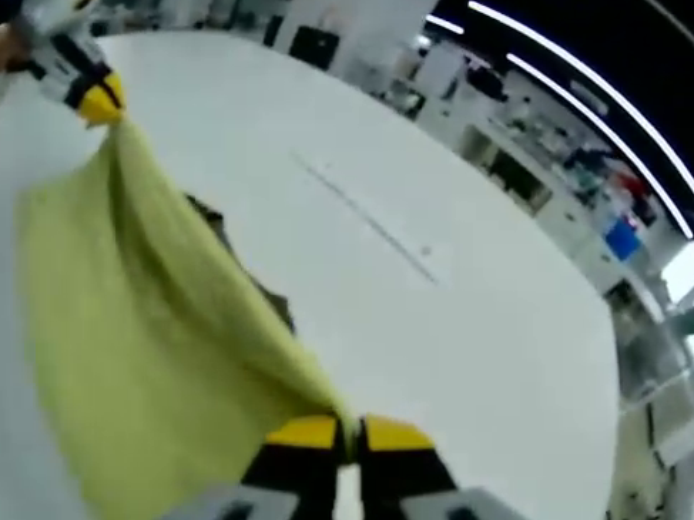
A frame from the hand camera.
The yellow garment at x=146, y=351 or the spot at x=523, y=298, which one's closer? the yellow garment at x=146, y=351
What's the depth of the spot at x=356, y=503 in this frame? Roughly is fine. 15 centimeters
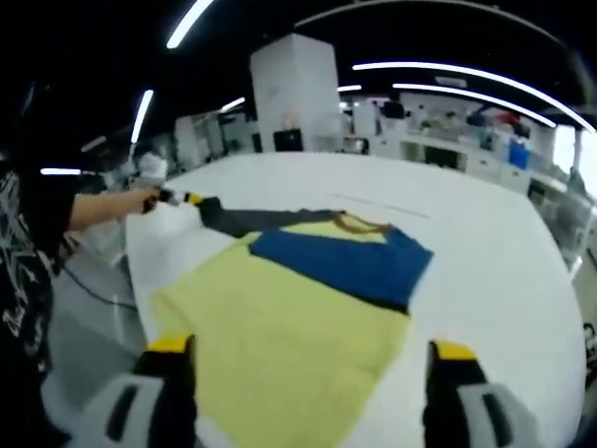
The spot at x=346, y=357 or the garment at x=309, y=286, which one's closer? the spot at x=346, y=357
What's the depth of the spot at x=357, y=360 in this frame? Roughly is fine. 18 centimeters
